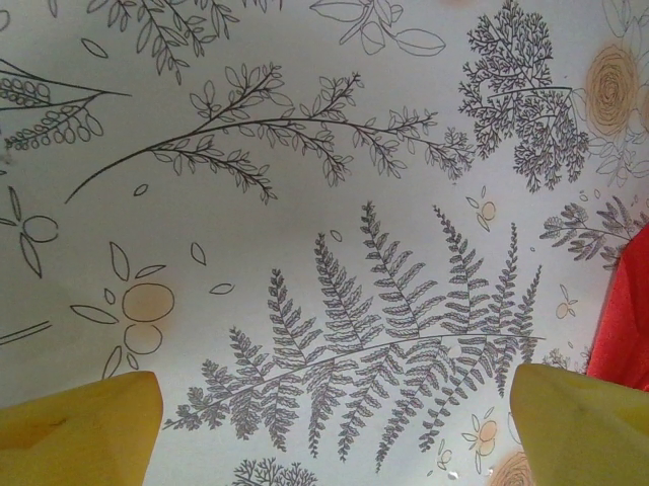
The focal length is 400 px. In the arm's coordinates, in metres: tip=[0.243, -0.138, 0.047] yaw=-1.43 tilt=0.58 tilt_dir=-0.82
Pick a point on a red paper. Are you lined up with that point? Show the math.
Red paper: pixel (621, 351)
Where the gripper would land: (282, 340)
Offset right in the image ≈ 0.190 m
Offset up in the image ≈ -0.042 m
Image right, in the arm's axes = (cos(yaw), sin(yaw)) = (cos(-1.43), sin(-1.43)) = (0.140, -0.990)
Image up, in the arm's axes = (-sin(yaw), cos(yaw)) = (0.990, 0.140)
Move = offset right × image right + offset up × image up = 0.190 × (0.140, -0.990) + (-0.042) × (0.990, 0.140) = (-0.015, -0.194) m
Target = tip + move = (0.243, -0.138) + (-0.015, -0.194) = (0.228, -0.332) m
Distance to move = √((-0.015)² + (-0.194)²) = 0.195 m
Lined up (within 0.02 m)? 0.195 ≥ 0.02, so no
